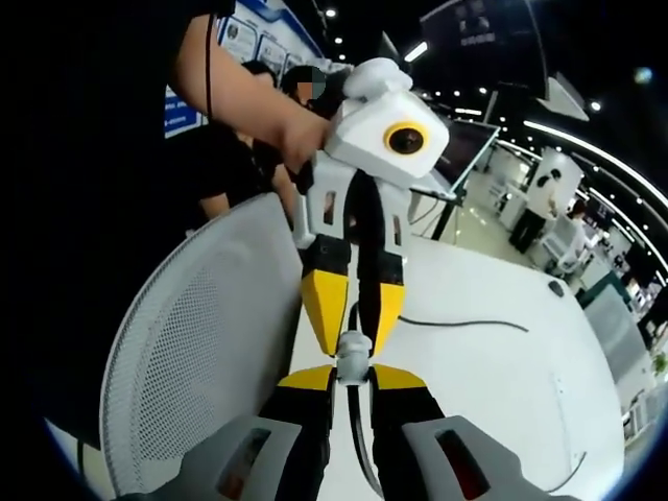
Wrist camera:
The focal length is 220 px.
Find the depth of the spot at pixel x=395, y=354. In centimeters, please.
The depth is 31.7 centimeters.
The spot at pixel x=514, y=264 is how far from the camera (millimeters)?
Depth: 660 millimeters.
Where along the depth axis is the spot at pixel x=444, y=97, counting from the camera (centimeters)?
Roughly 366.5 centimeters.
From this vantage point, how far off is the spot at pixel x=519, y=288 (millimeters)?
The depth is 546 millimeters.
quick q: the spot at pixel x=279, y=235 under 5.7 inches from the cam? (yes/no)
no
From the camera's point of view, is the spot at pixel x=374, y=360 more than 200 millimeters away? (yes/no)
yes
